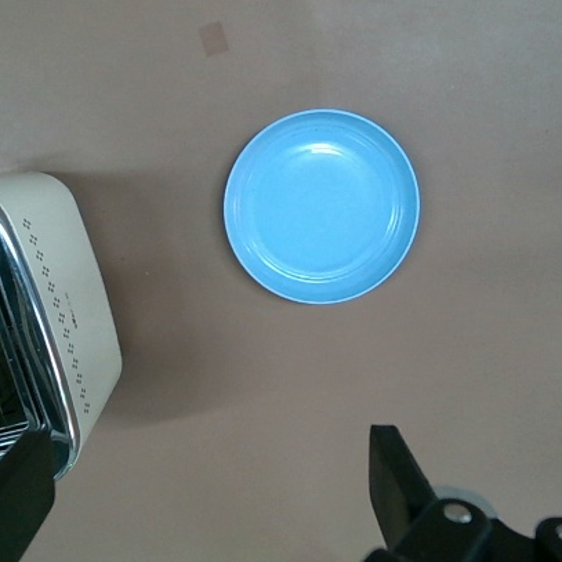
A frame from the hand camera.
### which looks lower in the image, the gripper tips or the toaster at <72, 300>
the gripper tips

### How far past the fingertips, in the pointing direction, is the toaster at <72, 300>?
0.293 meters

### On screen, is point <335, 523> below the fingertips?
yes

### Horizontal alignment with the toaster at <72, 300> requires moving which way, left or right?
left

